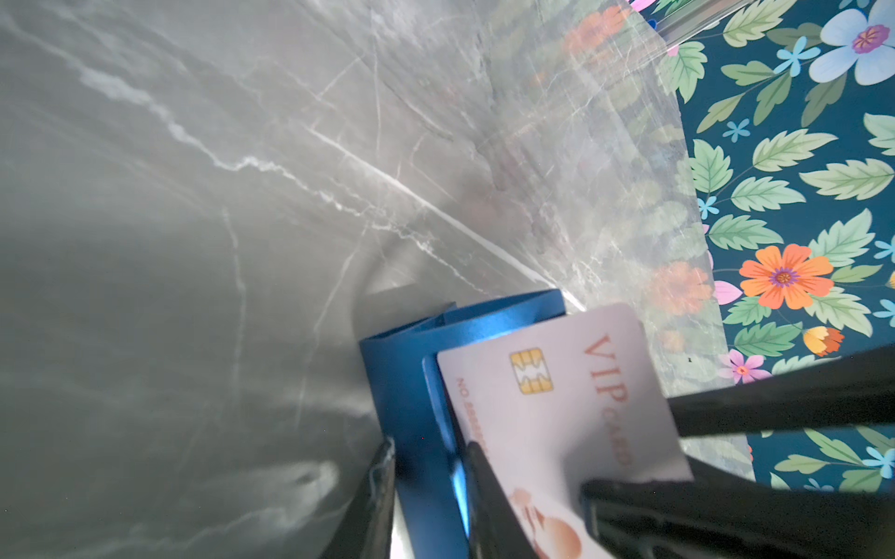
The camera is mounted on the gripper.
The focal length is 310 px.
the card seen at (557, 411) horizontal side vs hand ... Right
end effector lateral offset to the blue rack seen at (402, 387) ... Left: 0.4 inches
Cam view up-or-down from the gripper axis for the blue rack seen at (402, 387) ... Up
